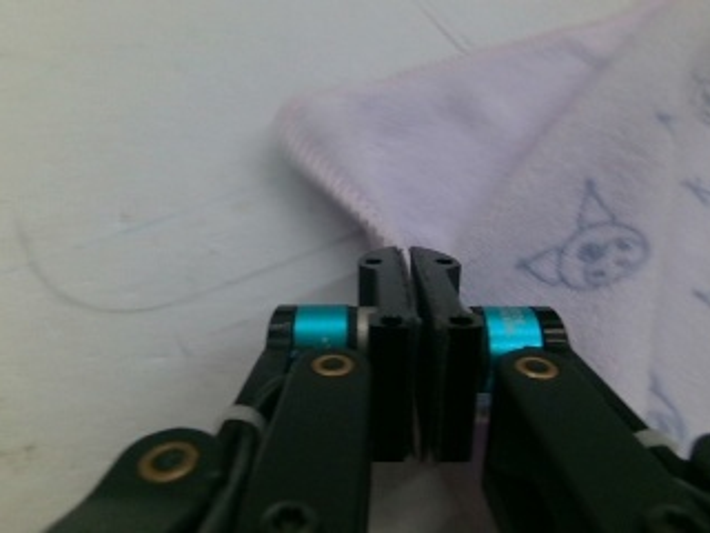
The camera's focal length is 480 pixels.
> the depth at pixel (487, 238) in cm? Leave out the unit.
11.9
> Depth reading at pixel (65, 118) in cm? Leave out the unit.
13.5
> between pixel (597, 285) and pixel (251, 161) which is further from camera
pixel (251, 161)
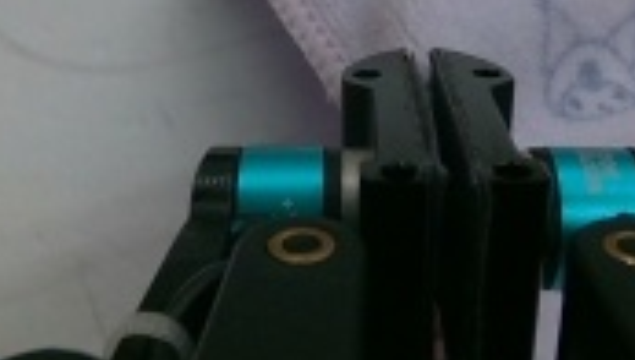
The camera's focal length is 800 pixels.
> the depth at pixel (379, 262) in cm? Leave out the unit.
8.3
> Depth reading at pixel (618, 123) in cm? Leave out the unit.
16.2
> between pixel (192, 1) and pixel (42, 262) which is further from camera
pixel (192, 1)
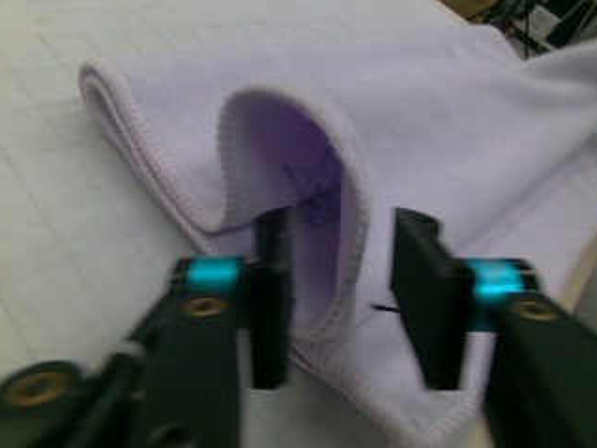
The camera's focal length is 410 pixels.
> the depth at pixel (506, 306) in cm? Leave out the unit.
6.9
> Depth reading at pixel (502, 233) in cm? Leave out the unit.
20.3
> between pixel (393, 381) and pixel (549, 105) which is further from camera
pixel (549, 105)
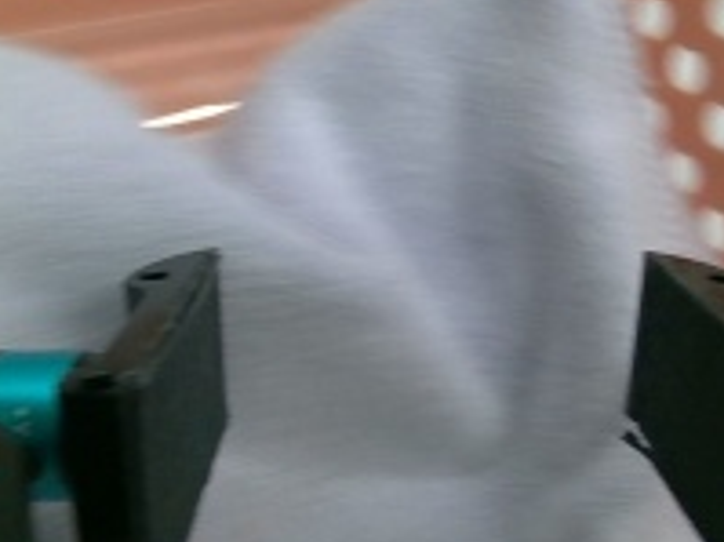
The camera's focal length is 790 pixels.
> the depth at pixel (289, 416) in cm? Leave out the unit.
14.2
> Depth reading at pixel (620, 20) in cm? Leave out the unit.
18.0
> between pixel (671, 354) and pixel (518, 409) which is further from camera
pixel (518, 409)
